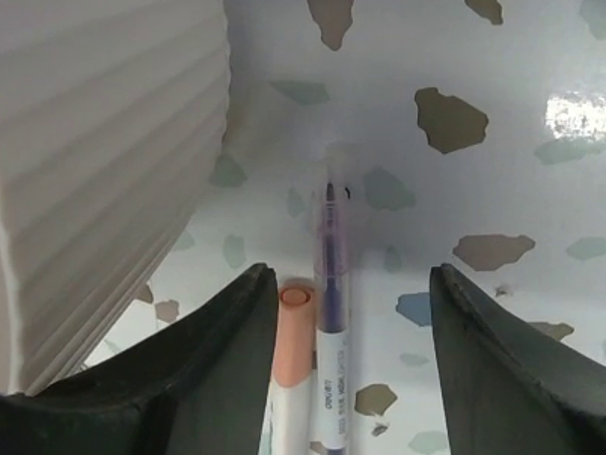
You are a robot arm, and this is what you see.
At what distance from the camera does the point at x=529, y=235 appear? No need to be exact. Use a full sentence.
Measured from the camera, the point at x=529, y=235 is 15 cm away.
distance camera the point at x=600, y=154
No need to be exact. Use a full sentence.
From the lens, the point at x=600, y=154 is about 14 cm away.
Guess how far the point at x=550, y=342 is from the lens. No need to be exact. Use a full sentence.
The depth at the point at x=550, y=342 is 9 cm.
